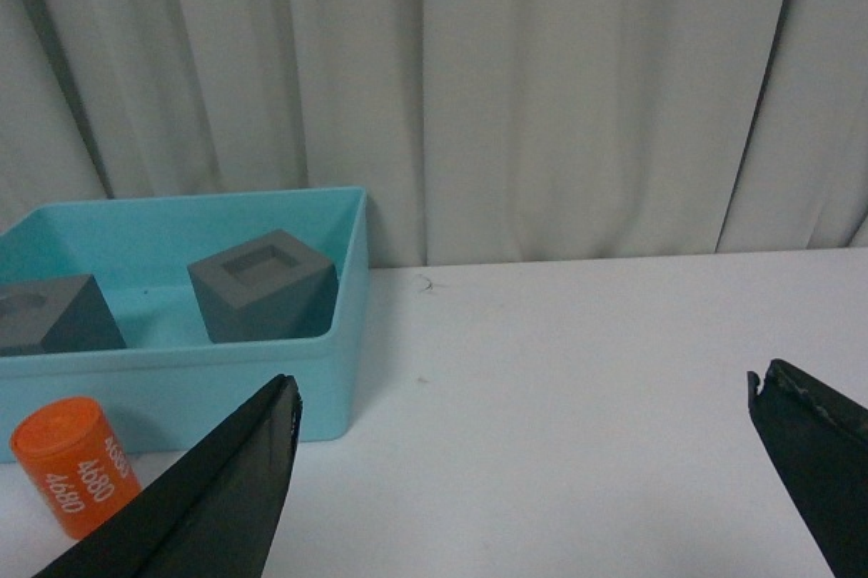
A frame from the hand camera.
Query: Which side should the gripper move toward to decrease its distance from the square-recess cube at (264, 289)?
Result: left
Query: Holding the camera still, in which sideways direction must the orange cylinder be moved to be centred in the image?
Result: right
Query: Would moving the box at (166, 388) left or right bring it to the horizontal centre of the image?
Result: right
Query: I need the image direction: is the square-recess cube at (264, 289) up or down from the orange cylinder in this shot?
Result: up
